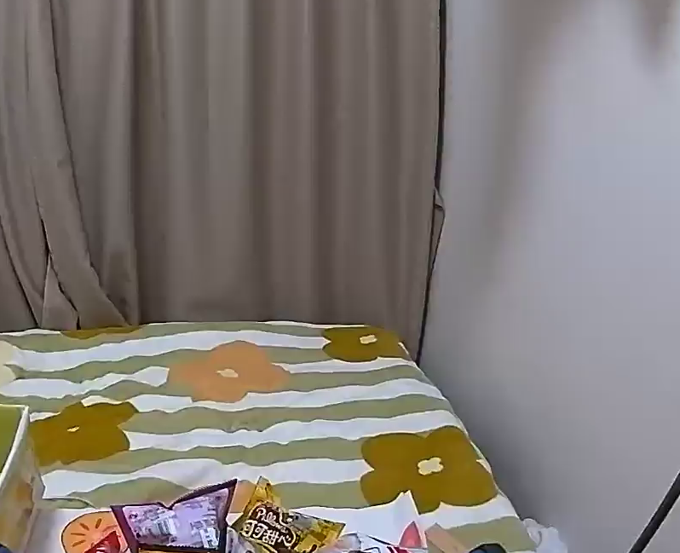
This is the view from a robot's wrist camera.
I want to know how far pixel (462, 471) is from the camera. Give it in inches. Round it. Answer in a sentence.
From the viewpoint of this photo, pixel (462, 471) is 33 in away.
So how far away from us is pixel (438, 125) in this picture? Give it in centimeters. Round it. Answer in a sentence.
Measured from the camera, pixel (438, 125) is 140 cm away.
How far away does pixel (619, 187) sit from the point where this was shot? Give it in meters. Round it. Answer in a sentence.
From the lens, pixel (619, 187) is about 0.78 m away.
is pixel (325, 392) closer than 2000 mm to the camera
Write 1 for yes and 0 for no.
1
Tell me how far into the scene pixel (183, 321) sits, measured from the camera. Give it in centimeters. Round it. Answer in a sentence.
Pixel (183, 321) sits 143 cm from the camera.
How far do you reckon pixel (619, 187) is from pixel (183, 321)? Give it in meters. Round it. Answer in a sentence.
Pixel (619, 187) and pixel (183, 321) are 1.16 m apart.
